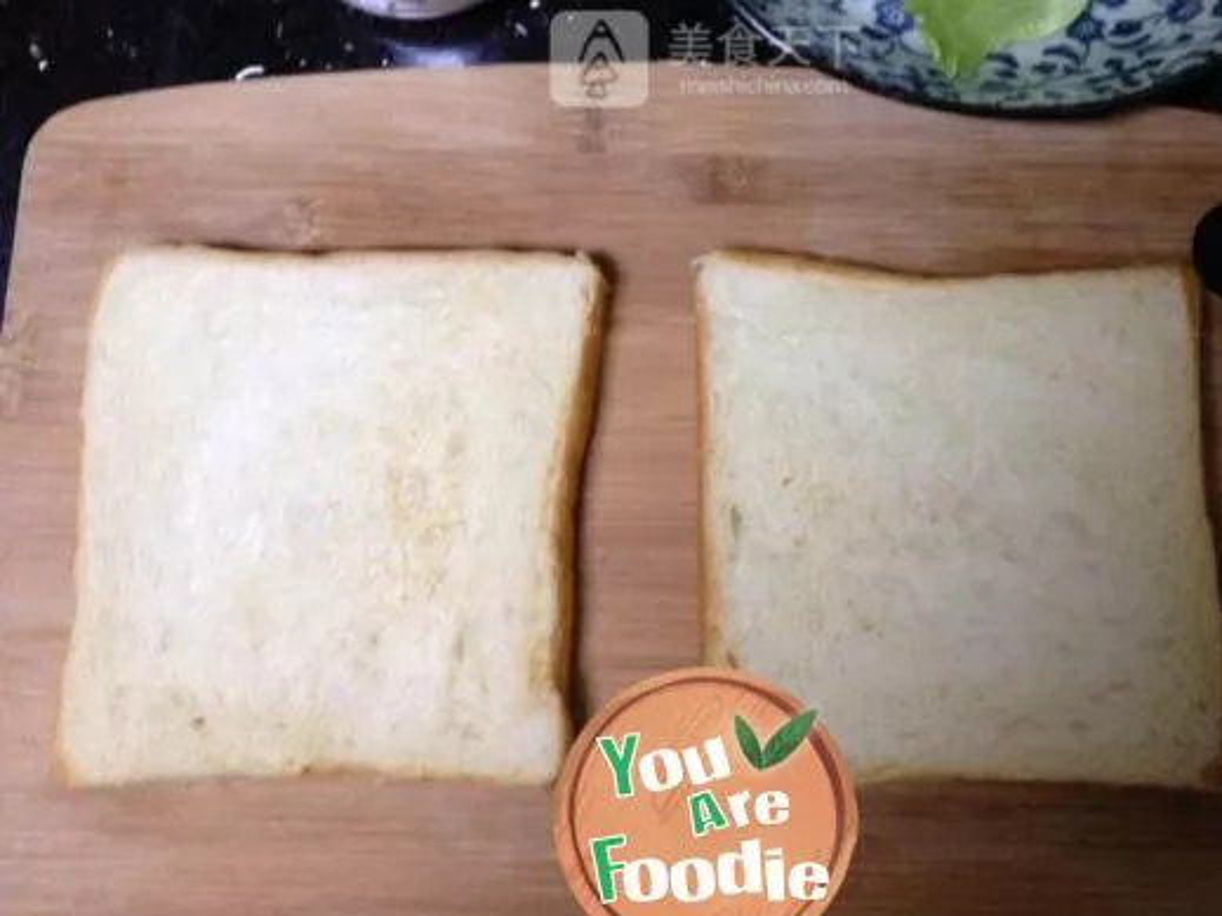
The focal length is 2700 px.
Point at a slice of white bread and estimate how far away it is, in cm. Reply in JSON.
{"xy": [330, 516], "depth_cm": 63.6}
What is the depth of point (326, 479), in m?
0.638
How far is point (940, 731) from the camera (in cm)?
62.4
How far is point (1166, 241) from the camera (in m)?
0.653
